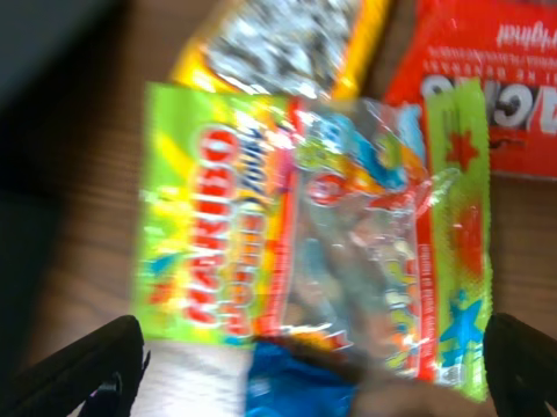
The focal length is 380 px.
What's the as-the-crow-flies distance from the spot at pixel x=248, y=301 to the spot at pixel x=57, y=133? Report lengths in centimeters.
approx 19.3 centimeters
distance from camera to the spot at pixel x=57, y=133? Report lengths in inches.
The depth is 11.0 inches.
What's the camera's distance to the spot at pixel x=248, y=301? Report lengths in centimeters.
Estimated at 19.8 centimeters.
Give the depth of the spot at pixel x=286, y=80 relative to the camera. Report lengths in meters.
About 0.201 meters.
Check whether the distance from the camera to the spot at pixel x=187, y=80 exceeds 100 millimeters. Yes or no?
Yes.
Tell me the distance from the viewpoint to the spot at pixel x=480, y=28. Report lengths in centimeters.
I'd say 16.7 centimeters.
